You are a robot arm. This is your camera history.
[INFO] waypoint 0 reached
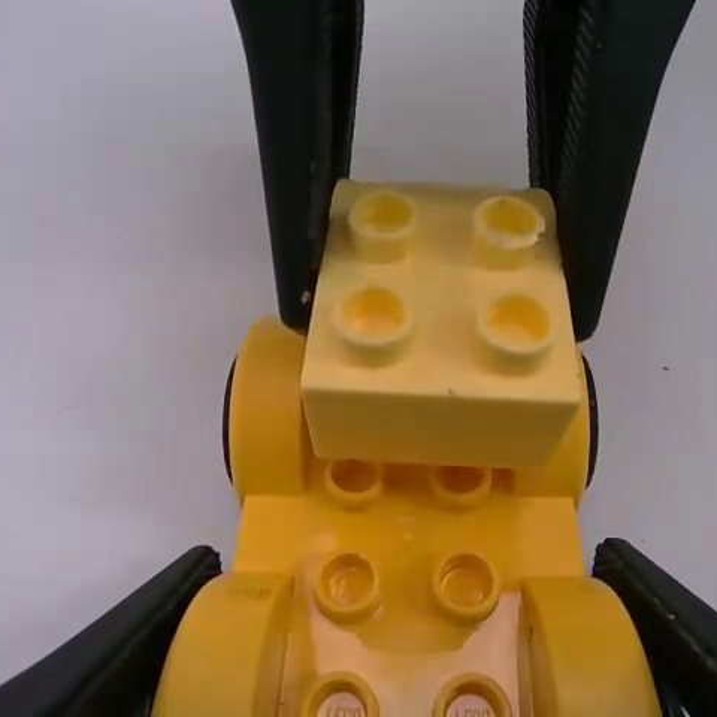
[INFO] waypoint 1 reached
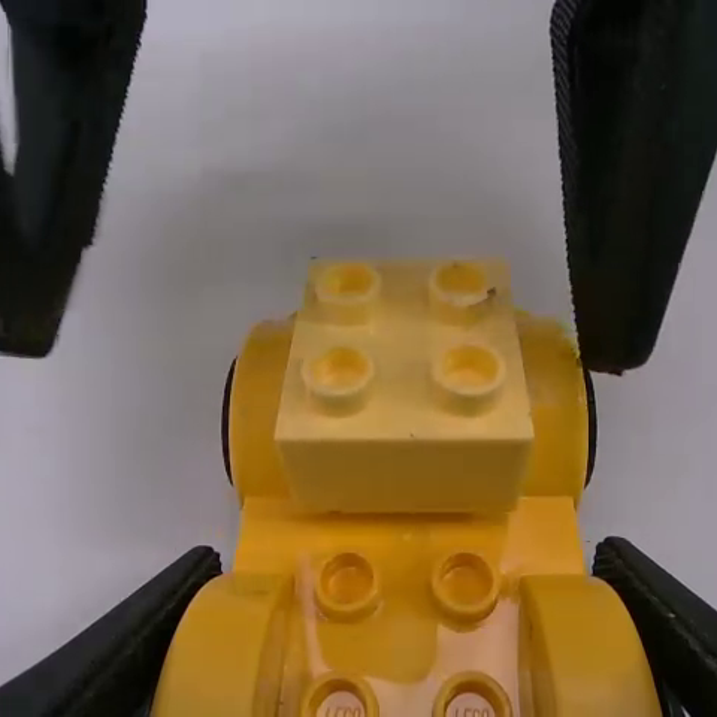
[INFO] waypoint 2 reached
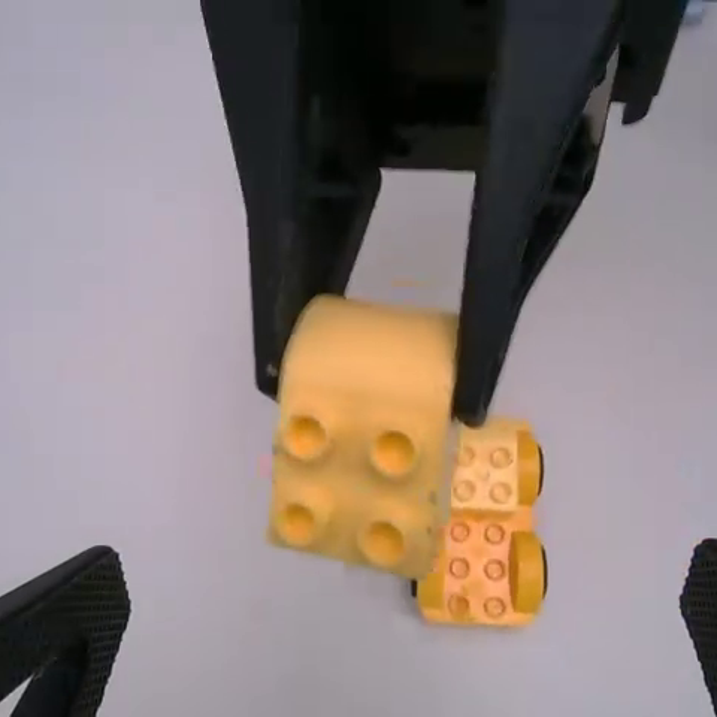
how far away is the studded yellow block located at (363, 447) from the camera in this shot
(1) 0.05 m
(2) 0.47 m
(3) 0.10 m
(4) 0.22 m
3
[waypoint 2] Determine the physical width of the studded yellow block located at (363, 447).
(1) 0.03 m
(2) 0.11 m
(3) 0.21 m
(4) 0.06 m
1
